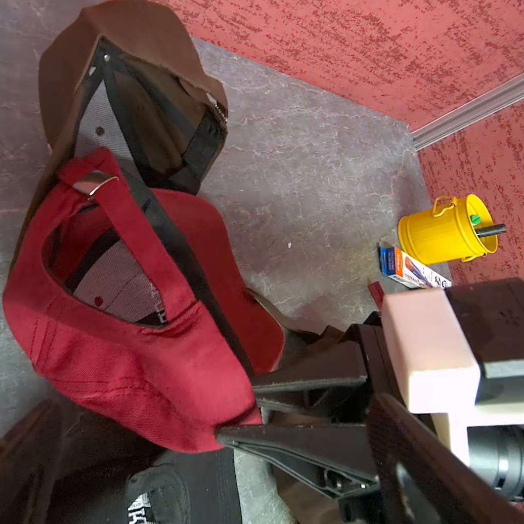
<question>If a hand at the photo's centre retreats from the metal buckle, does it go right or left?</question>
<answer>Right</answer>
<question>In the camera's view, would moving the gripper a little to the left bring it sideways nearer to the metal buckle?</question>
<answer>Yes</answer>
